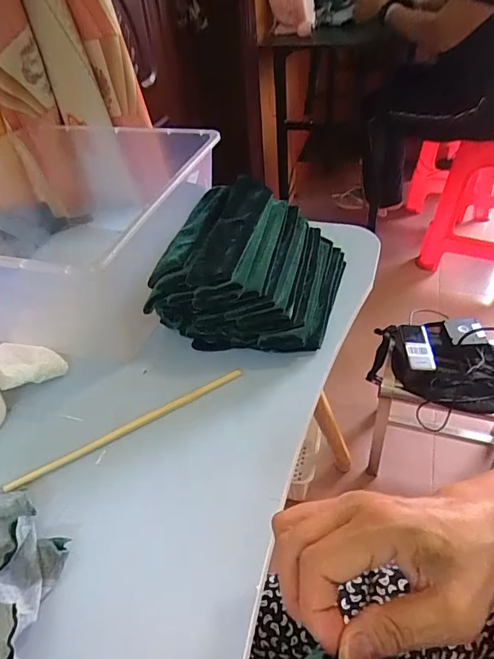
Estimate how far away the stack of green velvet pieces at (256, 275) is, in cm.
51.1
